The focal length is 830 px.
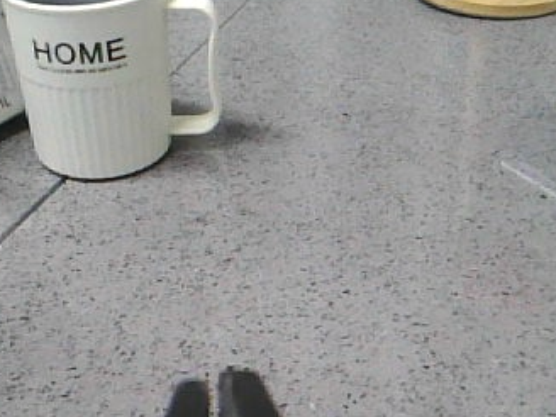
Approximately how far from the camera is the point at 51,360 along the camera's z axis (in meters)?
0.324

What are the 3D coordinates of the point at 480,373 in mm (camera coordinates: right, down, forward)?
(76, 62, 323)

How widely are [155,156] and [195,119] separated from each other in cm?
3.3

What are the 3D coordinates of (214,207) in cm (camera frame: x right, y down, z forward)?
(-3.2, 0.0, 41.4)

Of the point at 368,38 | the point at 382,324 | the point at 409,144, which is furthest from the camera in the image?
the point at 368,38

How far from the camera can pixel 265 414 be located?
10.0 centimetres

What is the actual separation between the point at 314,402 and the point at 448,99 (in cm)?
26.0

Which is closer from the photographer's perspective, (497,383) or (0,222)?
(497,383)

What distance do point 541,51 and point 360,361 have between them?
323mm

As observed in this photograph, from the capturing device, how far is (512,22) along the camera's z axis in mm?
609

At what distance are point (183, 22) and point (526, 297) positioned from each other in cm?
35.4

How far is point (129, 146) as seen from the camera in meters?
0.427

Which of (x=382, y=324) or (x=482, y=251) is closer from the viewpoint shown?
(x=382, y=324)

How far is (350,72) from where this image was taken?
0.544m

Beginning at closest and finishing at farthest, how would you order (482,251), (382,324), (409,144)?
(382,324) → (482,251) → (409,144)

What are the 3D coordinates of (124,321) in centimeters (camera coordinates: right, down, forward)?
(-6.4, 4.7, 34.3)

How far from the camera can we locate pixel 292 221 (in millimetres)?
405

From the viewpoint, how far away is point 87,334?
0.336 meters

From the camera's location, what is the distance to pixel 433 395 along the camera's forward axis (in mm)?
312

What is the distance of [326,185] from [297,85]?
118mm

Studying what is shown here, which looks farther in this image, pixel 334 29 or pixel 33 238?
pixel 334 29

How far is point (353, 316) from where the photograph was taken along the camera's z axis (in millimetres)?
348

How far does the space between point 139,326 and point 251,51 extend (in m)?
0.282
